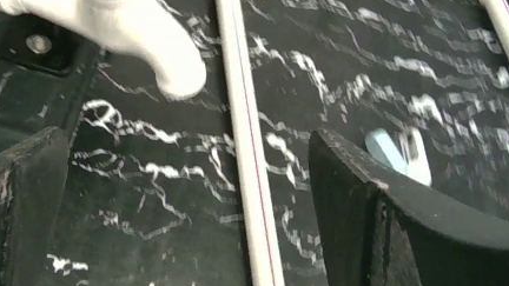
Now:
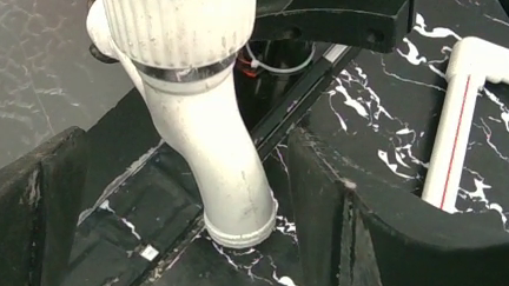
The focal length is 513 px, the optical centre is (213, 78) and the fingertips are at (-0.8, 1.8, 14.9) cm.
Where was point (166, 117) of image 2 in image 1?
[110, 26]
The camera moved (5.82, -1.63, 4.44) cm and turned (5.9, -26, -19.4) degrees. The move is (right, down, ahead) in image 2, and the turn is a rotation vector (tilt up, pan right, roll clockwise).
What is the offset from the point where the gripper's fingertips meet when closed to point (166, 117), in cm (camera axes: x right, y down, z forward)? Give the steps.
Match in image 1: (110, 26)
Lens distortion: small
Without the rotation = (110, 26) rotated by (-5.9, 26, 19.4) degrees = (357, 87)
Parallax in x = 357 − 166 = 191 px
Pixels from centre = 357 − 213 = 144 px
Depth = (focal length × move right − pixels from centre × move ahead) / parallax = (513 × 5.82 − 144 × 4.44) / 191 = (2985.66 − 639.36) / 191 = 2346.3 / 191 = 12.3 cm
Right of the camera = (x − centre x) × depth / focal length = (166 − 213) × 12.3 / 513 = -1.1 cm
Down from the camera = (y − centre y) × depth / focal length = (117 − 78) × 12.3 / 513 = 0.9 cm
Offset = (right, down, depth) − fingertips = (-1.1, 0.9, 12.3) − (-0.8, 1.8, 14.9) = (-0.3, -0.9, -2.6) cm
Between the fingers? no
